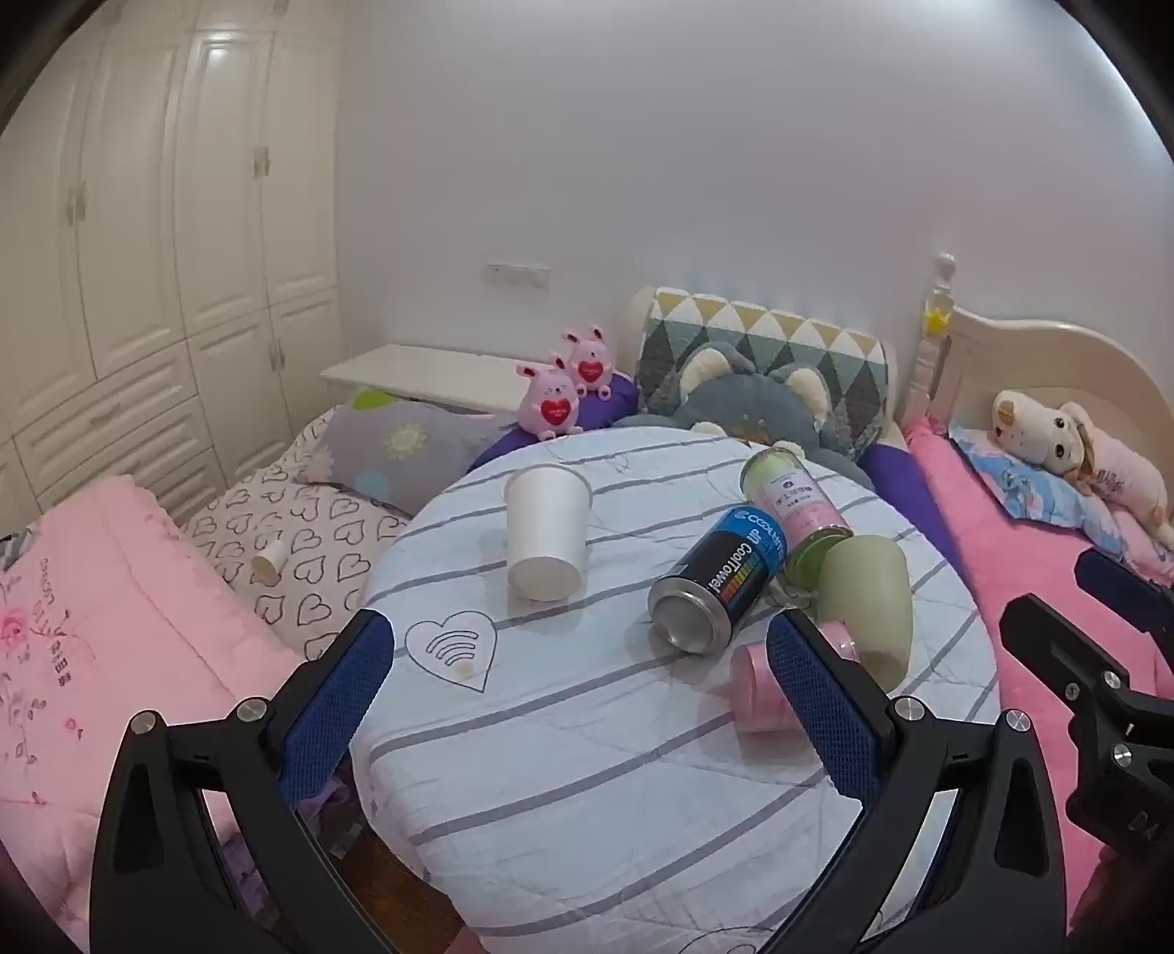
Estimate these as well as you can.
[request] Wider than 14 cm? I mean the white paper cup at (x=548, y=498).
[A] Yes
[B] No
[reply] B
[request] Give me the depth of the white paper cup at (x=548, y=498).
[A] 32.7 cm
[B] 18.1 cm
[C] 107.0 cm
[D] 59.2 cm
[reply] A
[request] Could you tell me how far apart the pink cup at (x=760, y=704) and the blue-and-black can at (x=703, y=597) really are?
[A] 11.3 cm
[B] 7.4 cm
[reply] B
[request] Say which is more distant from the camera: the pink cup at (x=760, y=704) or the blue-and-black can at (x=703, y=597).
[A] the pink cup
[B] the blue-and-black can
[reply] B
